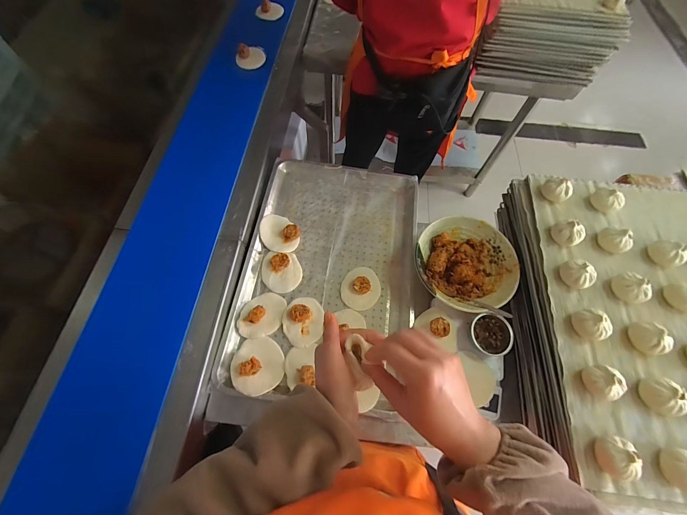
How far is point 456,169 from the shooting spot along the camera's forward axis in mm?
1770

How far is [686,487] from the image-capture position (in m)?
0.412

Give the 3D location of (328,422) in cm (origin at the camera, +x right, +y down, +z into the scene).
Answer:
(-1.4, 15.8, 28.1)

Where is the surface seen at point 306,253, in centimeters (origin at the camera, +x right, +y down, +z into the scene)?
(-8.7, -0.9, 69.8)

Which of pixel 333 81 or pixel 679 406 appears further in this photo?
pixel 333 81

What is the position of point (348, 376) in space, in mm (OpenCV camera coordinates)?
(6, 128, 316)

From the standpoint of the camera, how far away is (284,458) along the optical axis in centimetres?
26.5

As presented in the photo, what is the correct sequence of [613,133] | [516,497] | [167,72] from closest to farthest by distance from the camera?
1. [516,497]
2. [167,72]
3. [613,133]

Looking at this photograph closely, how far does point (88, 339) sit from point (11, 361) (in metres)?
0.599

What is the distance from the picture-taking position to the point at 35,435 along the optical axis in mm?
494

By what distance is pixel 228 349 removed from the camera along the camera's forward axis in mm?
587

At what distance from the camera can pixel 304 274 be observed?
680mm

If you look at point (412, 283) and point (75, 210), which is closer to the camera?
point (412, 283)

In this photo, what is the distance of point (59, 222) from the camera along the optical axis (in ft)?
4.163

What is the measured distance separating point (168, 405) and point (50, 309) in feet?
2.637

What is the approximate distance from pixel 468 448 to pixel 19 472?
0.696 meters

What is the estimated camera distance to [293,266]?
2.228 feet

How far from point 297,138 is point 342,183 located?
79.2 cm

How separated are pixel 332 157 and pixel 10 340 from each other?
1327 mm

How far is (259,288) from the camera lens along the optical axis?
2.150 ft

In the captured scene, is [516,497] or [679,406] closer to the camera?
[516,497]

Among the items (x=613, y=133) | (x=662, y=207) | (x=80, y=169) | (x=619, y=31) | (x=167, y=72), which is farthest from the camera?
(x=613, y=133)

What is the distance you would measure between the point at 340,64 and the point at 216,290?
92.5cm
